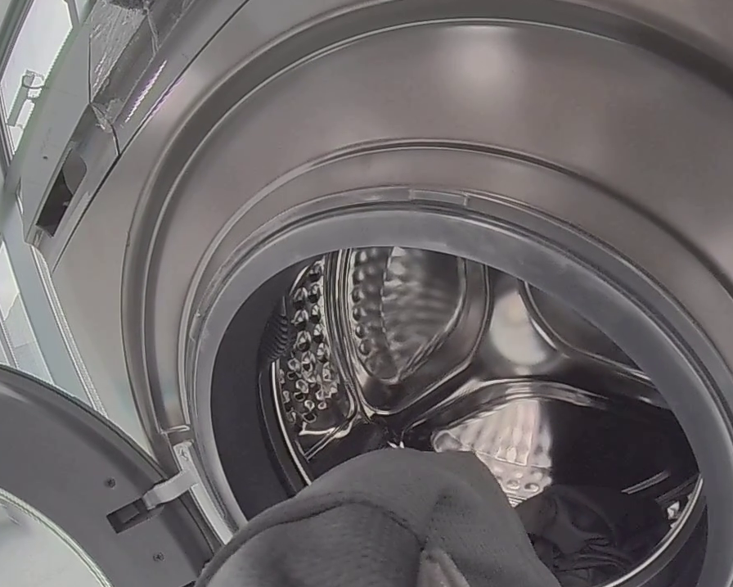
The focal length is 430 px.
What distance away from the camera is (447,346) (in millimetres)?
481

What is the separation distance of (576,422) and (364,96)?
1.367ft

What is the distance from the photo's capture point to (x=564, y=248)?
128 mm

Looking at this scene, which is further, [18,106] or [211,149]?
[18,106]

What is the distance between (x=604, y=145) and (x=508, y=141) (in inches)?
1.22

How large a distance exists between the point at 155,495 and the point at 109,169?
234 millimetres

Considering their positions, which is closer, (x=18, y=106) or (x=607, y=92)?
(x=607, y=92)

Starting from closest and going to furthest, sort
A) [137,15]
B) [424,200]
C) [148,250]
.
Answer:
[424,200] < [137,15] < [148,250]

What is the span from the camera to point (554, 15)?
10.9 cm

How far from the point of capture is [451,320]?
470 millimetres

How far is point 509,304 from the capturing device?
0.425 metres

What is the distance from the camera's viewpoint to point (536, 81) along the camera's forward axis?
0.400 feet

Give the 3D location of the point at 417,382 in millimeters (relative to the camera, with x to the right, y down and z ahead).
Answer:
(63, 111, 518)

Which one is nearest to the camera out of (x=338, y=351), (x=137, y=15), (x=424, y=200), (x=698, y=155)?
(x=698, y=155)

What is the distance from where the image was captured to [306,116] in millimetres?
171

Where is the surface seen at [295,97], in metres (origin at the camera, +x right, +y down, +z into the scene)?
(-0.030, -0.083, 0.170)

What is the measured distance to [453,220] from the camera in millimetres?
144

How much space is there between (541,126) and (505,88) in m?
0.017

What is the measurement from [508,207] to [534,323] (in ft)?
1.024

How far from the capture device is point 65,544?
0.245 m

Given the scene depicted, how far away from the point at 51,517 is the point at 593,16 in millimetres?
408

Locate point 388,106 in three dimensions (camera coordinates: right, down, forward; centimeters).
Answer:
(0.8, -6.9, 15.1)

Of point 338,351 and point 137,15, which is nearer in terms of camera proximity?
point 137,15
